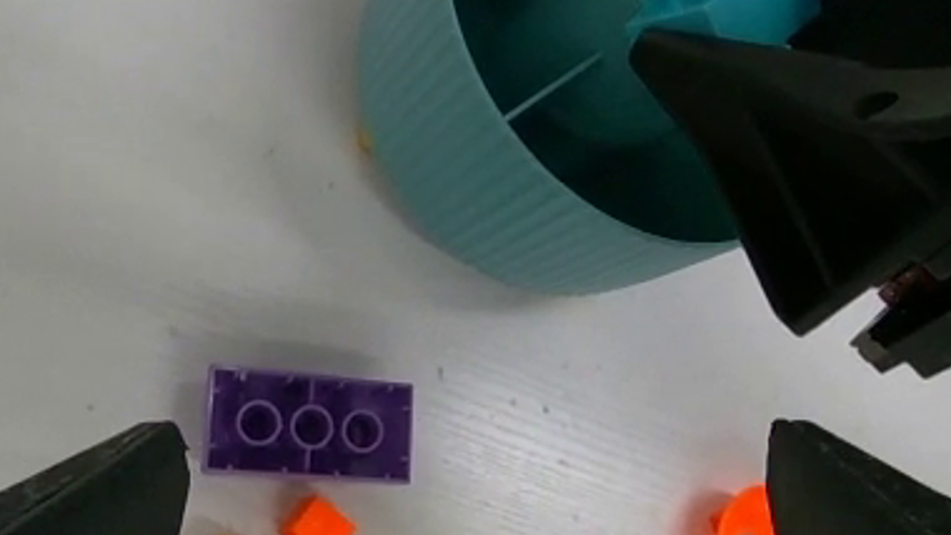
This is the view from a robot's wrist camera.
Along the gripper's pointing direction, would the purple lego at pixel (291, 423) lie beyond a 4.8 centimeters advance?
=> Yes.
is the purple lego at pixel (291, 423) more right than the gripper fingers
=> No.
